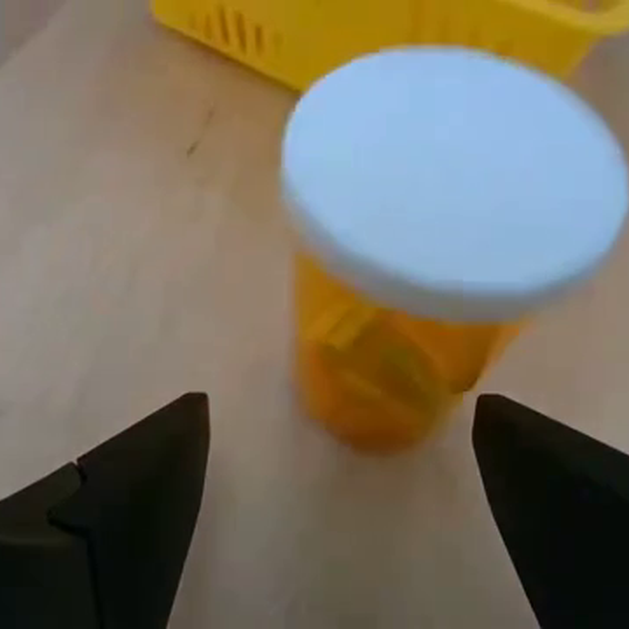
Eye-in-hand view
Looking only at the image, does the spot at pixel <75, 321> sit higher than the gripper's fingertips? yes
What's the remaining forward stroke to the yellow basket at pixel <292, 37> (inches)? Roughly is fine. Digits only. 3
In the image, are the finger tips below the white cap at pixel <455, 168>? yes
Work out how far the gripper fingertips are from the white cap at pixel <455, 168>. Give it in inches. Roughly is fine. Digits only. 2
